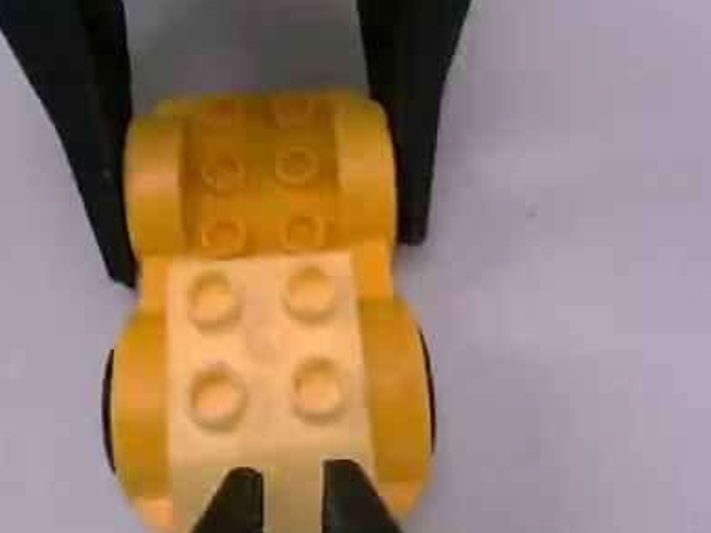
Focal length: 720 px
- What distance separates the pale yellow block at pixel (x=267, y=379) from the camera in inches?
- approx. 4.6 inches
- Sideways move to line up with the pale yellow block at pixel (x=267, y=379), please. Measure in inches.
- left 0.2 inches
